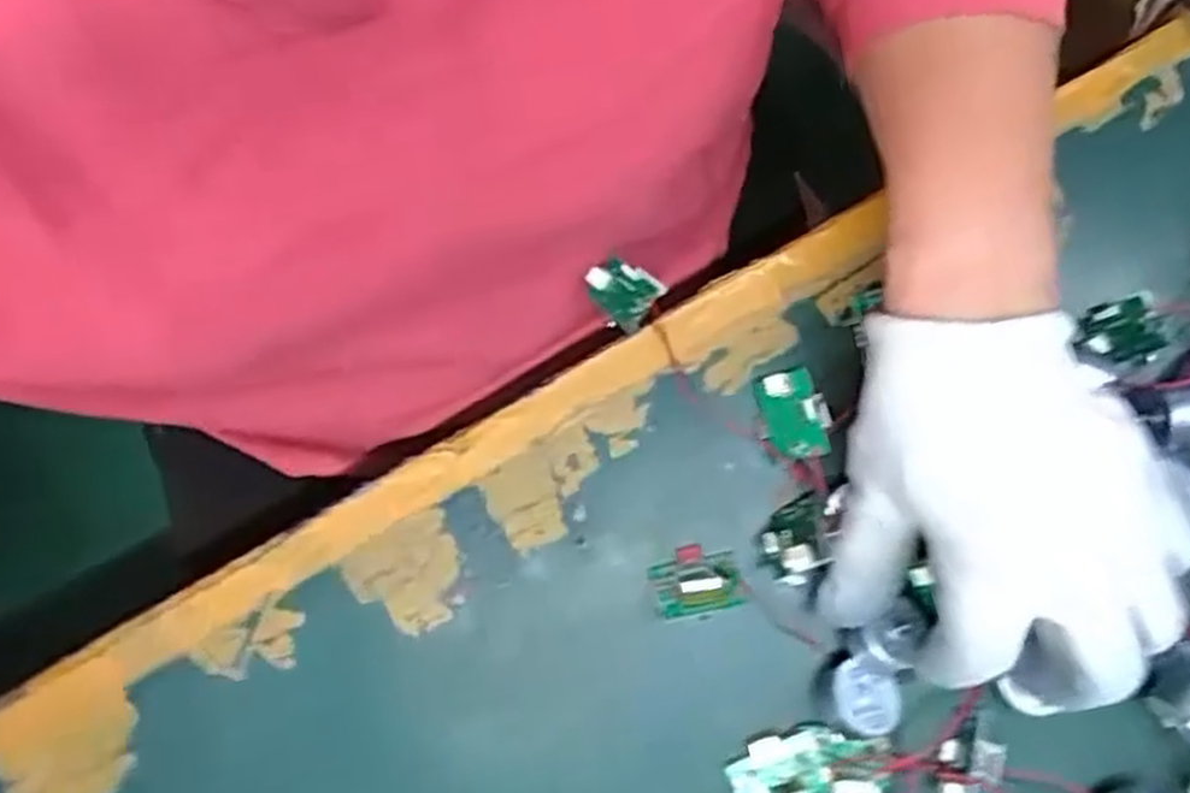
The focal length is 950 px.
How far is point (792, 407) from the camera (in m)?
0.322
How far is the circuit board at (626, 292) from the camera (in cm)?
35.3
